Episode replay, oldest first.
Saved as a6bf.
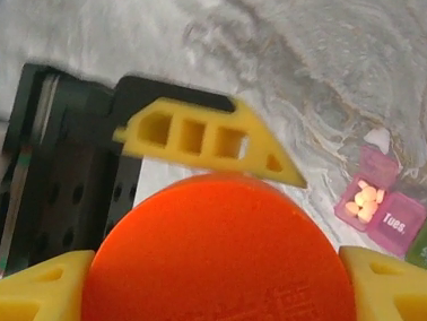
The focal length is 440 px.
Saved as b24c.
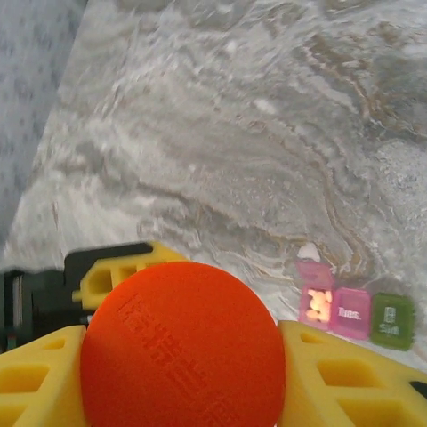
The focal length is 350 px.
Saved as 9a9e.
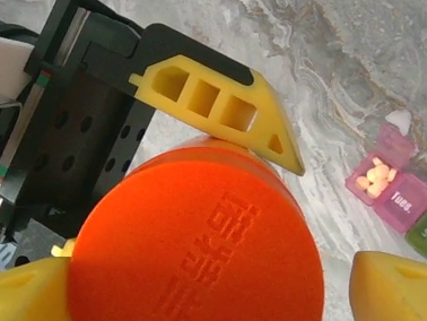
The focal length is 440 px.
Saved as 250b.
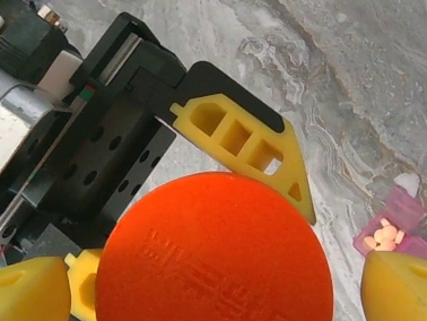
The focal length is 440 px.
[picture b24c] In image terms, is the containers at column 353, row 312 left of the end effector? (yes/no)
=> No
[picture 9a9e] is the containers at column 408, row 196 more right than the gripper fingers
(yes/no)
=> Yes
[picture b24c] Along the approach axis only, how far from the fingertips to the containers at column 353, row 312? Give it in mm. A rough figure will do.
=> Roughly 156 mm
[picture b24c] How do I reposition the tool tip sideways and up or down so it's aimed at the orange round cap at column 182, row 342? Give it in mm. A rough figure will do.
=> Right: 0 mm, then up: 11 mm
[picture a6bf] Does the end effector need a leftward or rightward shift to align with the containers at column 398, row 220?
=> Right
